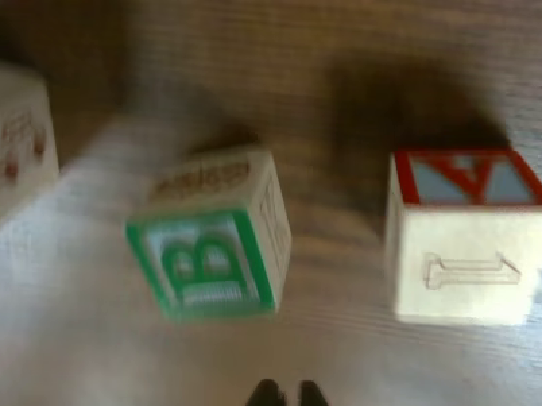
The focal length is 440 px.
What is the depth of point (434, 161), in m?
0.103
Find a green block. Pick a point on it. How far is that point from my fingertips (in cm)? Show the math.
Where the fingertips would meet: at (285, 402), depth ≈ 9.5 cm
Green block: at (196, 248), depth ≈ 9.8 cm
Forward = object depth − fingertip depth = 9.8 − 9.5 = 0.3 cm
Right of the fingertips ≈ -2.0 cm
Down from the fingertips ≈ -3.3 cm
Straight-line distance = √(forward² + right² + down²) = √(0.3² + (-2.0)² + (-3.3)²) = 3.9 cm
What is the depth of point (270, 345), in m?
0.159
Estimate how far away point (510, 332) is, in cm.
14.2
